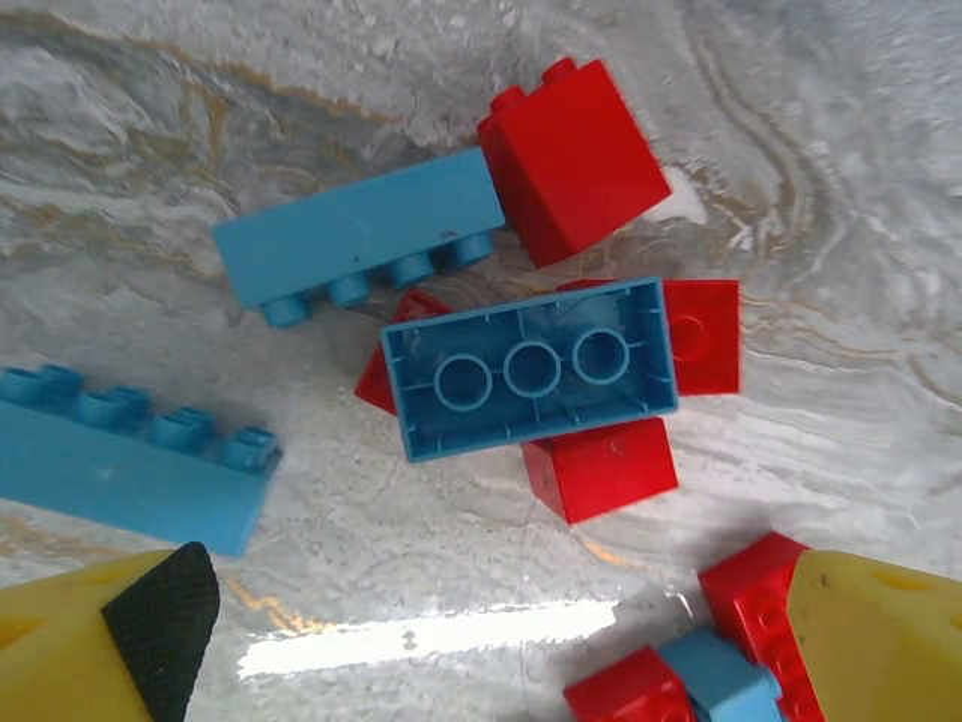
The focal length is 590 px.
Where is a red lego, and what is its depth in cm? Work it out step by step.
Pixel: (573, 166)
Edge pixels: (531, 95), (607, 235)
Apparent size = √((607 − 531)² + (235 − 95)²) = 159 px
Physical size ≈ 3.8 cm
Distance from the camera = focal length × physical size ÷ apparent size = 590 × 3.8 ÷ 159 = 14.1 cm
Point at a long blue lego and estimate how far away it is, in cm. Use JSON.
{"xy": [95, 458], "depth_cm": 12.3}
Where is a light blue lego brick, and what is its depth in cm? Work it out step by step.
Pixel: (568, 361)
Edge pixels: (394, 395), (670, 342)
Apparent size = √((670 − 394)² + (395 − 342)²) = 281 px
Physical size ≈ 6.3 cm
Distance from the camera = focal length × physical size ÷ apparent size = 590 × 6.3 ÷ 281 = 13.2 cm
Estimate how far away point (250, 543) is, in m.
0.16
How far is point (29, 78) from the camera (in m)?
0.14
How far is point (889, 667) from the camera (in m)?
0.07
